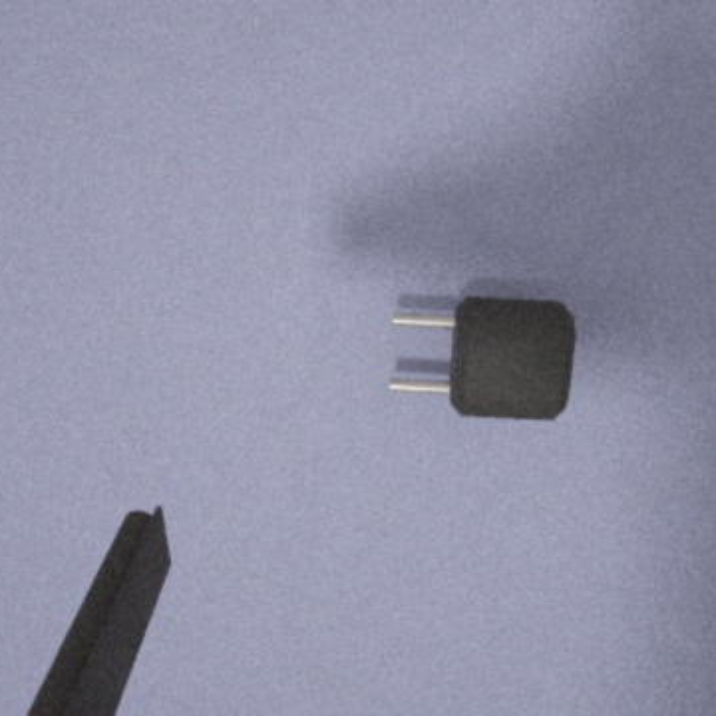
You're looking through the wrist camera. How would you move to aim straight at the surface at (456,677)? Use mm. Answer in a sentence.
It needs 14 mm right and 136 mm down.

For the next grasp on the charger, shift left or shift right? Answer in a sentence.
For the charger, it's right.

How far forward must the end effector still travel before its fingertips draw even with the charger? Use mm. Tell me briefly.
Approximately 89 mm.

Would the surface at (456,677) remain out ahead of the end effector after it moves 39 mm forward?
Yes.

